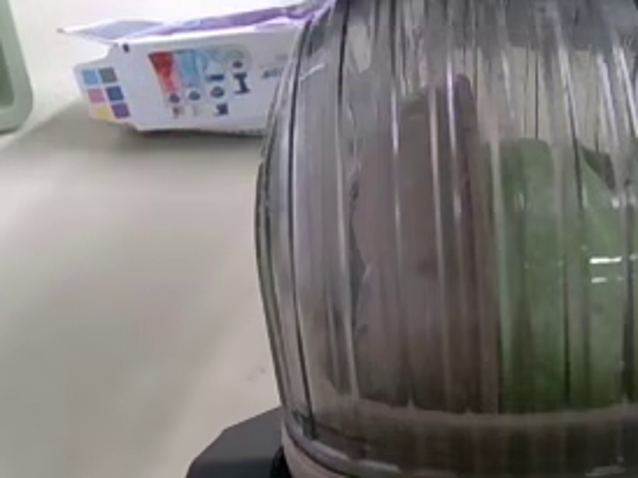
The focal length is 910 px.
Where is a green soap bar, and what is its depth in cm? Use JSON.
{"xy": [566, 290], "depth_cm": 6.0}
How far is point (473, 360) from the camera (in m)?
0.061
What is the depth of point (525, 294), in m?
0.060
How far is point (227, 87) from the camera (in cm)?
37.7
